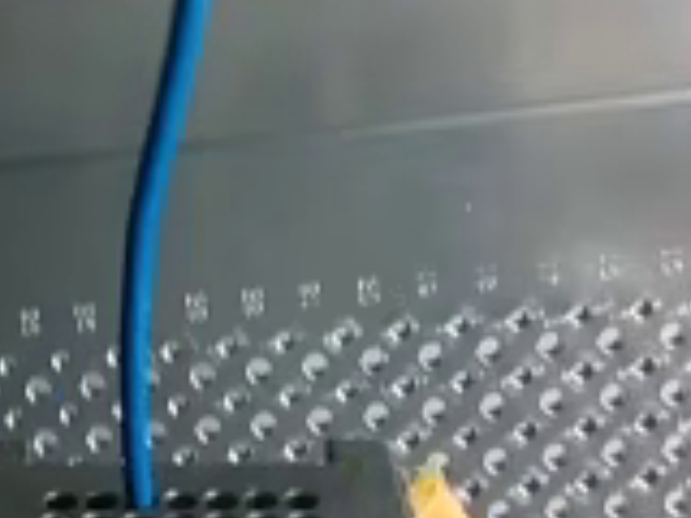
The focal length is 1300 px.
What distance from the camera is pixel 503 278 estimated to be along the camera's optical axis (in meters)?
0.454

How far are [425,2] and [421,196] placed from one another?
2.49 inches

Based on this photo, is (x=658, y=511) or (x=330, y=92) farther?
(x=658, y=511)

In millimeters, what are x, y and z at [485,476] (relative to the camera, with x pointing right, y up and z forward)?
(49, -77, 468)

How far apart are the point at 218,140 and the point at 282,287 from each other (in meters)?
0.055

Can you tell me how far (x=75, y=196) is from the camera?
443 mm

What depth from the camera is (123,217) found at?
44.5 cm

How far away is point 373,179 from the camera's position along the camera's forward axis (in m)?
0.446

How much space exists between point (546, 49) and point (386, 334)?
10.7cm

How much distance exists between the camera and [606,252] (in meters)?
0.454

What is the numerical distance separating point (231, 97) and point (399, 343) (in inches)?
4.05

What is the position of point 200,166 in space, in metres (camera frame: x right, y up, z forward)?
(-0.049, 0.032, 0.443)

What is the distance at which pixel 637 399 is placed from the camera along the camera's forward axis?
46.4 cm

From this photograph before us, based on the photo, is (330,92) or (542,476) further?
(542,476)

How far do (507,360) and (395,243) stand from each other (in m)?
0.056

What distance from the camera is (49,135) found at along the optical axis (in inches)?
17.28

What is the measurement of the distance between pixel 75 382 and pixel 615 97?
20.6cm

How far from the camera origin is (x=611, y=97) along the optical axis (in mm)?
444

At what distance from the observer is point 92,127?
43.9cm

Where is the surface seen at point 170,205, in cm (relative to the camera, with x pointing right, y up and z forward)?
(-6.0, 1.9, 44.5)
